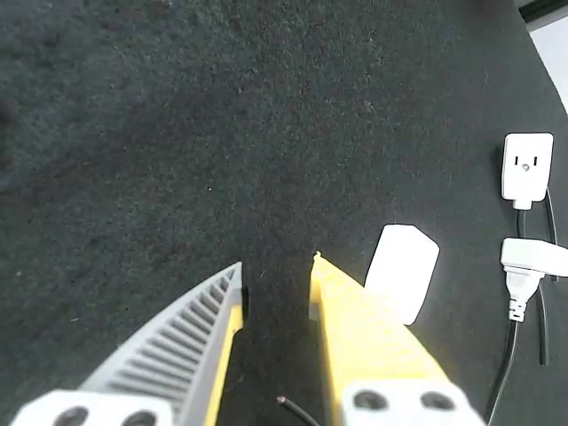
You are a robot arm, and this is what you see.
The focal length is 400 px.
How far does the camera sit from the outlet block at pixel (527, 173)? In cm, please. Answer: 29.2
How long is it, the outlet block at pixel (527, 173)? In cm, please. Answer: 5.5
